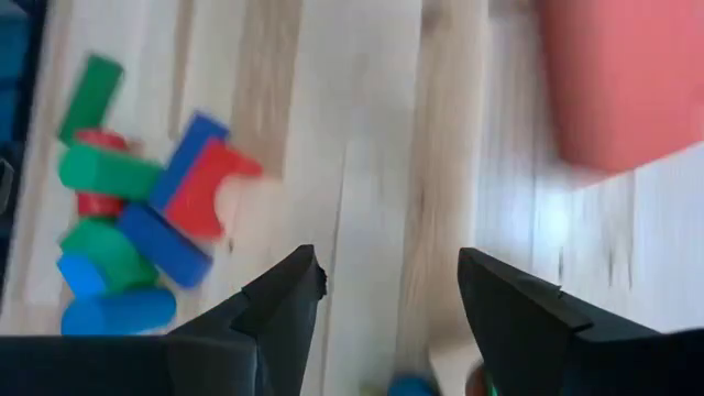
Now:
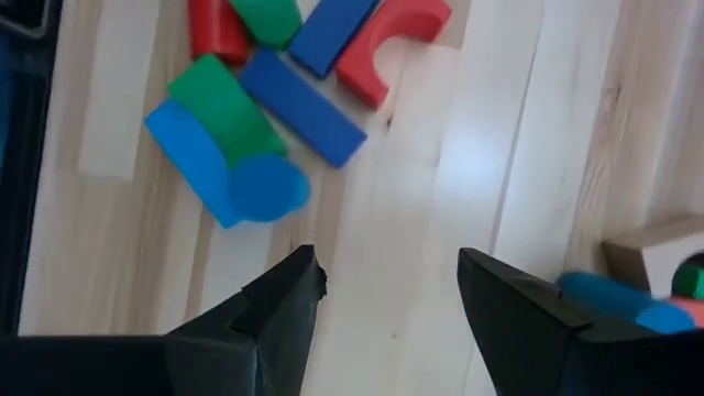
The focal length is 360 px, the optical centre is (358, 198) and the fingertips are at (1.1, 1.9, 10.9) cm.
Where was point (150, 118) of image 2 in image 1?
[60, 262]
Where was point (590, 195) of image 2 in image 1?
[409, 306]
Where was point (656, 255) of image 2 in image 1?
[442, 366]
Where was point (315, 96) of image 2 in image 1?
[168, 234]
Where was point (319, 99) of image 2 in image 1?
[172, 236]
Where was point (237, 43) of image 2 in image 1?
[112, 203]
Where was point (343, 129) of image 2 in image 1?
[193, 256]
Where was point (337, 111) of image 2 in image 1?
[188, 243]
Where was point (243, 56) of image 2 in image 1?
[116, 212]
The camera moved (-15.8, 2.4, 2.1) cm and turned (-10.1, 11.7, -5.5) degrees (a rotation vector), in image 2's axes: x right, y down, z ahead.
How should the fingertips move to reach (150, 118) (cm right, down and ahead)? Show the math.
Same point in image 1: (60, 262)
Lens distortion: small
Corrected for the turn = (60, 262) rotated by (10.1, -11.7, 5.5) degrees = (-90, 166)
Shift in x = -90 - 150 = -240 px
Pixels from centre = -90 - 358 = -448 px
Depth = (focal length * move right - pixels from centre * move ahead) / shift = (360 * (-15.8) - (-448) * 2.1) / (-240) = (-5688 - (-940.8)) / (-240) = -4747.2 / (-240) = 19.8 cm
Right of the camera ≈ -11.6 cm
Down from the camera ≈ -4.5 cm
Offset = (right, down, depth) - fingertips = (-11.6, -4.5, 19.8) - (1.1, 1.9, 10.9) = (-12.7, -6.4, 8.9) cm
Between the fingers? no
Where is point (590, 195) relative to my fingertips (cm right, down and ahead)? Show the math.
Same point in image 1: (409, 306)
Lens distortion: small
Corrected for the turn = (409, 306) rotated by (10.1, -11.7, 5.5) degrees = (327, 240)
Shift in x = 327 - 590 = -263 px
Pixels from centre = 327 - 358 = -31 px
Depth = (focal length * move right - pixels from centre * move ahead) / shift = (360 * (-15.8) - (-31) * 2.1) / (-263) = (-5688 - (-65.1)) / (-263) = -5622.9 / (-263) = 21.4 cm
Right of the camera = (x - centre x) * depth / focal length = (590 - 358) * 21.4 / 360 = 13.8 cm
Down from the camera = (y - centre y) * depth / focal length = (195 - 198) * 21.4 / 360 = -0.2 cm
Offset = (right, down, depth) - fingertips = (13.8, -0.2, 21.4) - (1.1, 1.9, 10.9) = (12.7, -2.1, 10.5) cm
Between the fingers? no
